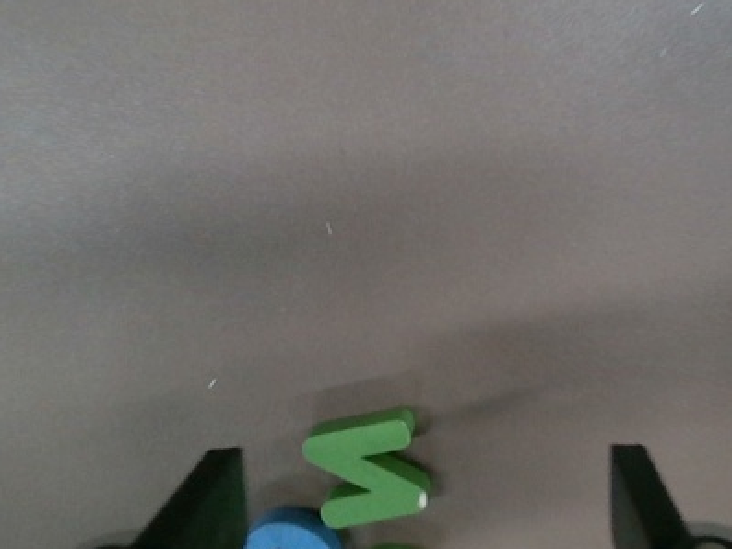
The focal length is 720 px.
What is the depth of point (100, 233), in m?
0.205
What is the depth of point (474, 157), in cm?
19.9
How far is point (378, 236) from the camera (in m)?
0.203
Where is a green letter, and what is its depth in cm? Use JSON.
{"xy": [386, 489], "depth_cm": 20.7}
